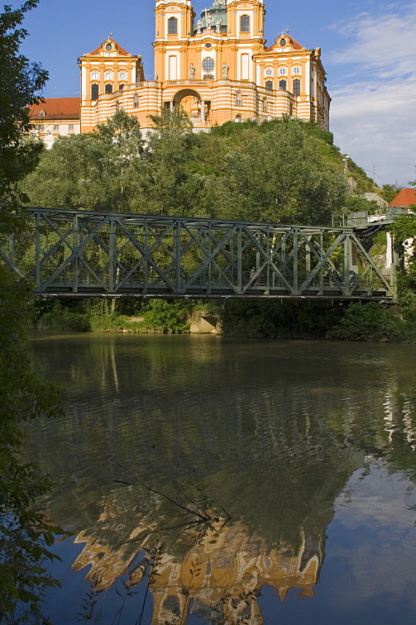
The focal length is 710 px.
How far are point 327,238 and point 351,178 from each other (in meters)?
27.0

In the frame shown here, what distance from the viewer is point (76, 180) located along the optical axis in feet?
170

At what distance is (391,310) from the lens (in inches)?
1618

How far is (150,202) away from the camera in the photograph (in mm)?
49353

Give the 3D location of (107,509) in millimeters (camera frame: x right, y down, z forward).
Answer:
(-1352, 2637, 9555)

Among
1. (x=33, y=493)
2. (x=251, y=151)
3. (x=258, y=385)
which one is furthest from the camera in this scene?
(x=251, y=151)

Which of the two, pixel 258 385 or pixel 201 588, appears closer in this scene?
pixel 201 588

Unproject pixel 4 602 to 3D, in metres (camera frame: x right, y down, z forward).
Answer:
(-1.41, 2.00, 4.95)

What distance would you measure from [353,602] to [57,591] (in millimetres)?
3014

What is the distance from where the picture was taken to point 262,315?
144ft

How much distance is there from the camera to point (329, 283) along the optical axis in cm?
4059

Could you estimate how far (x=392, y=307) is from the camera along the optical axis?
136 ft

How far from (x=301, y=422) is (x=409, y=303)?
27299mm

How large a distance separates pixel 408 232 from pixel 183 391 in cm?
2117

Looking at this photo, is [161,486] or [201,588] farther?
[161,486]

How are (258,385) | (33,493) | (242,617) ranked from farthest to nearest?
(258,385), (242,617), (33,493)

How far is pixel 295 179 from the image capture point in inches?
1732

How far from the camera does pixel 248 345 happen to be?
37.4m

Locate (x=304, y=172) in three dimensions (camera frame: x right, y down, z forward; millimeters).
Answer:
(6114, -8862, 44313)

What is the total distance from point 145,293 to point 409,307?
1824 centimetres

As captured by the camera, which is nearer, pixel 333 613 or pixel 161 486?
pixel 333 613

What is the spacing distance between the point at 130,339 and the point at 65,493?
32569mm

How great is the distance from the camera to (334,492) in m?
10.5
